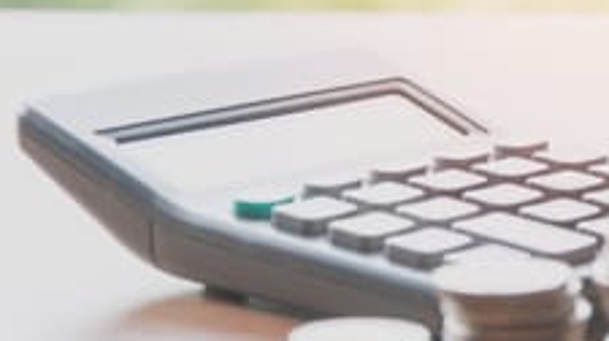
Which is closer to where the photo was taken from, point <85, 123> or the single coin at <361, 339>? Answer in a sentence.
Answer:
The nearer to the camera, of point <85, 123> and the single coin at <361, 339>, is the single coin at <361, 339>.
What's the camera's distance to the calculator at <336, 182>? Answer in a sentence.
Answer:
Along the camera's viewing axis, the calculator at <336, 182> is 0.621 m out.
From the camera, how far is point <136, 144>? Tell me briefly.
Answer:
Point <136, 144> appears at a camera distance of 0.638 m.
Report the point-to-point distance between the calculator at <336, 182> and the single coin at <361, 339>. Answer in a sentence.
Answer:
distance from the calculator at <336, 182> to the single coin at <361, 339> is roughly 0.080 m
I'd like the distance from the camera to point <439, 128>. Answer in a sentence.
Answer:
In this image, the depth of point <439, 128> is roughly 0.680 m.
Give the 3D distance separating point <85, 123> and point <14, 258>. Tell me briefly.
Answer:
Point <85, 123> and point <14, 258> are 0.033 m apart.
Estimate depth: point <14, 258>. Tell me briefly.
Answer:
The distance between the lens and point <14, 258> is 0.651 m.
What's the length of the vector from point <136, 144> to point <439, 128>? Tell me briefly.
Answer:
Between point <136, 144> and point <439, 128>, the distance is 0.070 m.
